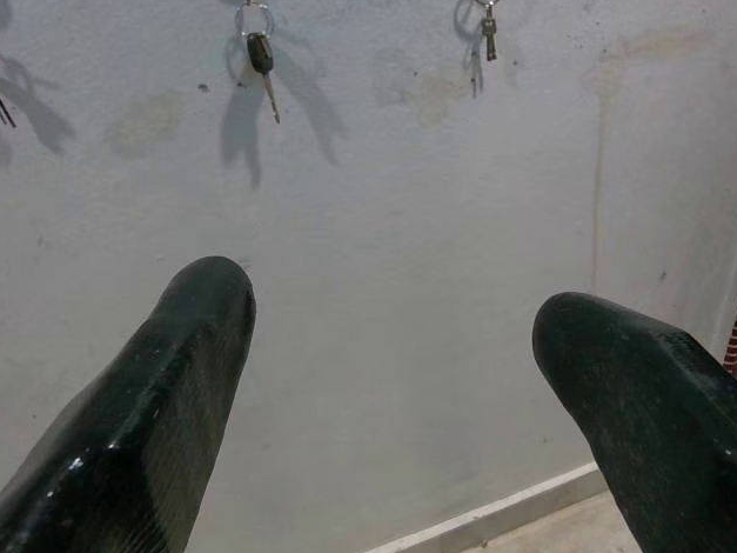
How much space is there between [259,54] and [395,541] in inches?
32.14

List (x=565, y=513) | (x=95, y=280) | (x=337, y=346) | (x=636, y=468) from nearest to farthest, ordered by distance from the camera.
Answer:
(x=636, y=468) < (x=95, y=280) < (x=337, y=346) < (x=565, y=513)

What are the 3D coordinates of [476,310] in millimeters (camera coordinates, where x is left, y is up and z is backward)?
(-151, -45, -668)

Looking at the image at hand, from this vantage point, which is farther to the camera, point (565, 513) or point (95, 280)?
point (565, 513)

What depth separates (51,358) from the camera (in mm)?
517

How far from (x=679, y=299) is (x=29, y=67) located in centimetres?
95.9

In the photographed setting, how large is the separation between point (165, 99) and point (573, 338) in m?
0.454

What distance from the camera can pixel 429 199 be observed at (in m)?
0.569

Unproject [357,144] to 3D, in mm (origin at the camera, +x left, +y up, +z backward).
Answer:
(12, 145, -514)

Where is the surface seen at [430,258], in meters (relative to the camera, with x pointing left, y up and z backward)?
(-0.078, 0.025, -0.605)

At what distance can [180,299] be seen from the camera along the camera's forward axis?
83 mm

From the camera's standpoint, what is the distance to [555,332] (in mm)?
99

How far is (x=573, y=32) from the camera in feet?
1.751

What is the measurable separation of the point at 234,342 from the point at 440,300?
0.565 m

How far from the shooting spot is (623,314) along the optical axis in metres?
0.084

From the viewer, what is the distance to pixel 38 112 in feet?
1.366

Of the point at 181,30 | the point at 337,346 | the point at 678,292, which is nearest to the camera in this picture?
the point at 181,30

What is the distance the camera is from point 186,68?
0.435 meters

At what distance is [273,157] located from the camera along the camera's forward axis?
492 millimetres

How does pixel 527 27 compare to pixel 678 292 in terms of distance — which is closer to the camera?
pixel 527 27

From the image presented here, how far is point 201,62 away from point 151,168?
113mm

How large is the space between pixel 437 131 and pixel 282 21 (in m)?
0.200

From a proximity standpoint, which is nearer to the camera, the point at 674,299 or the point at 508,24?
the point at 508,24
